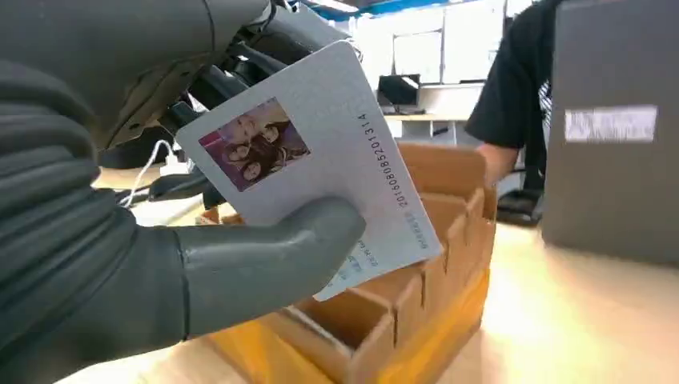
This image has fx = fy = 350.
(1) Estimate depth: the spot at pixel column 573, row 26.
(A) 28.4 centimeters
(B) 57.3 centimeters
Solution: A
